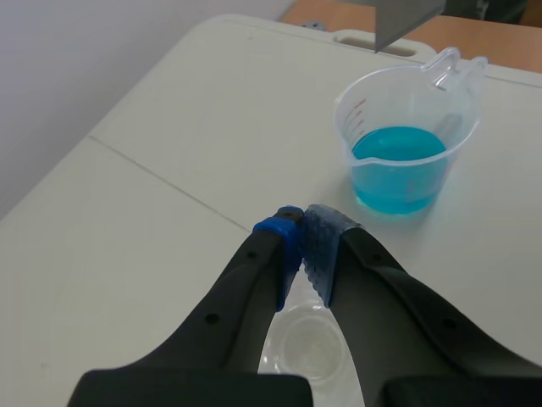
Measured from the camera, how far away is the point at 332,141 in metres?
0.34

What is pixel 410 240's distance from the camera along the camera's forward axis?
0.27 meters

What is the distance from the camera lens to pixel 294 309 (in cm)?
26.6

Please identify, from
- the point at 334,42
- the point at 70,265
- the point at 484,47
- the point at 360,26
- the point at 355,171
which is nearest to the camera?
the point at 355,171

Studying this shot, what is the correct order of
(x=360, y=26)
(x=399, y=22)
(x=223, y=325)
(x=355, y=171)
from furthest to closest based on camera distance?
1. (x=360, y=26)
2. (x=355, y=171)
3. (x=399, y=22)
4. (x=223, y=325)

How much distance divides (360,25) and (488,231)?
0.72 metres

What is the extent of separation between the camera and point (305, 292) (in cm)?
27.0

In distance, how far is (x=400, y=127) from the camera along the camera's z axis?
0.29 metres

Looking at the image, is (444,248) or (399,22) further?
(444,248)

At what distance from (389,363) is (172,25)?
701 mm

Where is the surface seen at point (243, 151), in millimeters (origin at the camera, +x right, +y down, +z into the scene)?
(-34, -65, 366)

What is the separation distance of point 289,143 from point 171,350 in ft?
1.02

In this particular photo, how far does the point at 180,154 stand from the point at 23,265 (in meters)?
0.21

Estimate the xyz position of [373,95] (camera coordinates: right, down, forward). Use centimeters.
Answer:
(8.1, -9.3, 26.9)

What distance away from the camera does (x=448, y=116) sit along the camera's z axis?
25.6 cm

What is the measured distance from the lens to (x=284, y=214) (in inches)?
4.63

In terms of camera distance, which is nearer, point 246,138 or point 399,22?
point 399,22

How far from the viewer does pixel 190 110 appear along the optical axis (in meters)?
0.42

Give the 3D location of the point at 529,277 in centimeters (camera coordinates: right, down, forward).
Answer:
(18.3, 4.8, 23.6)

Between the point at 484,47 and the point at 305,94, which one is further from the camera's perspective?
the point at 484,47

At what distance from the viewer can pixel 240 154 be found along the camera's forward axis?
36.4 centimetres

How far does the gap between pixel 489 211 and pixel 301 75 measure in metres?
0.25

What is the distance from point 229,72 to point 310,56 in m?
0.11
